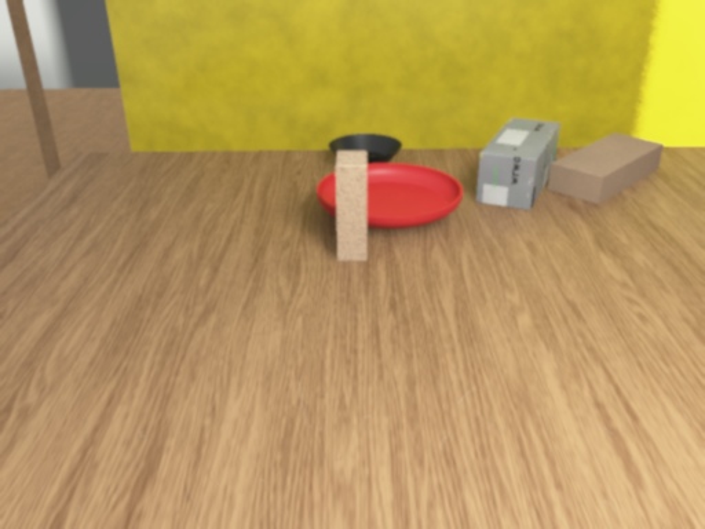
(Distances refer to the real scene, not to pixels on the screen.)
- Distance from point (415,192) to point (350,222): 16 cm
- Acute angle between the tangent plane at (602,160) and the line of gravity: 90°
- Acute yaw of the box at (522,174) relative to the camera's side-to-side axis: 65°
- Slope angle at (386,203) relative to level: 0°
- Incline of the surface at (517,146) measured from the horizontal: 0°
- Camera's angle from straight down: 62°
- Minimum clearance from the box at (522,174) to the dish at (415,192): 2 cm
